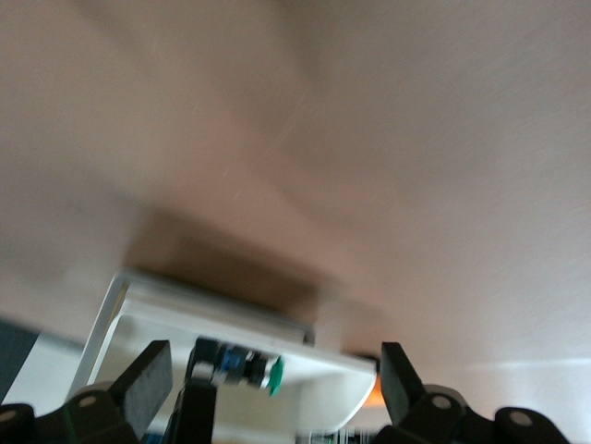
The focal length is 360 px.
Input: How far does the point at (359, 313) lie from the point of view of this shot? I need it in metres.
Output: 0.468 metres
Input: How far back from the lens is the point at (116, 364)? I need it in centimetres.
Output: 40.1 centimetres
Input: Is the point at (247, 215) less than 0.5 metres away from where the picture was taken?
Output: yes
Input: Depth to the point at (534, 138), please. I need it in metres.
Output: 0.216 metres
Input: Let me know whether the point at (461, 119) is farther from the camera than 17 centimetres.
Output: yes
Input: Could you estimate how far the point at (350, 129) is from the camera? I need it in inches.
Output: 9.0 inches
